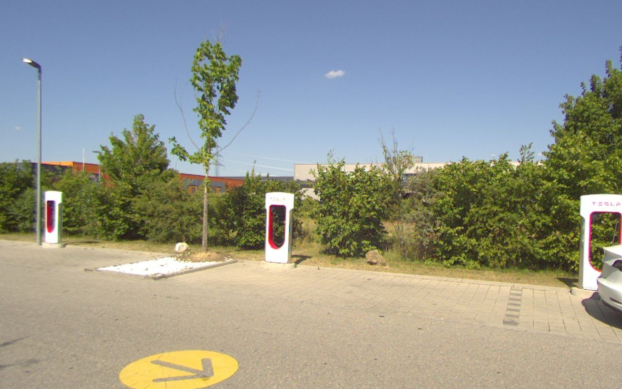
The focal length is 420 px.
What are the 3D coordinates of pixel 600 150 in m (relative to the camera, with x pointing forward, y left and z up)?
(11.48, -8.01, 1.18)

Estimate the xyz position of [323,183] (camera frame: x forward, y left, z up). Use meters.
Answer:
(13.18, -0.39, 0.33)

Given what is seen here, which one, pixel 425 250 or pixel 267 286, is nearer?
pixel 267 286

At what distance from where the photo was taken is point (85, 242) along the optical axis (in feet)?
49.0

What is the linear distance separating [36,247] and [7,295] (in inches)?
316

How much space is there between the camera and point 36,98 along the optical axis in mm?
15299

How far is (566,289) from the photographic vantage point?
773 centimetres

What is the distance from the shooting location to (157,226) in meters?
16.5

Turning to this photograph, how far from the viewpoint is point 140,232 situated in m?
17.9

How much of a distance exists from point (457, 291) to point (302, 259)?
455cm

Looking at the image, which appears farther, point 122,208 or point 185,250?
point 122,208

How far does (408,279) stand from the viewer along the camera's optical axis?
8774mm

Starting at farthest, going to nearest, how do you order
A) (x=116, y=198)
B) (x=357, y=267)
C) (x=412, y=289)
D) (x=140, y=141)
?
(x=140, y=141), (x=116, y=198), (x=357, y=267), (x=412, y=289)

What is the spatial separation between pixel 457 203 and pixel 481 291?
342 centimetres

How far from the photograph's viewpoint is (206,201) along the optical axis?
1463 centimetres

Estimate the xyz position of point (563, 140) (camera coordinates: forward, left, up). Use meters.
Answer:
(9.81, -5.94, 1.22)

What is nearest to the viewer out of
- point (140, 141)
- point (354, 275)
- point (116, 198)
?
point (354, 275)

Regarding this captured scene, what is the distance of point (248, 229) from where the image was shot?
1371cm

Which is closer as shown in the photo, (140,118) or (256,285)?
(256,285)

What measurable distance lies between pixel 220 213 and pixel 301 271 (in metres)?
6.27

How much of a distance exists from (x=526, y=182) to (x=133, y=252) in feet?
35.3

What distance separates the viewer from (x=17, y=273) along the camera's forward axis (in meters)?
9.03

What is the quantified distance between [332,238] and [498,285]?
527cm
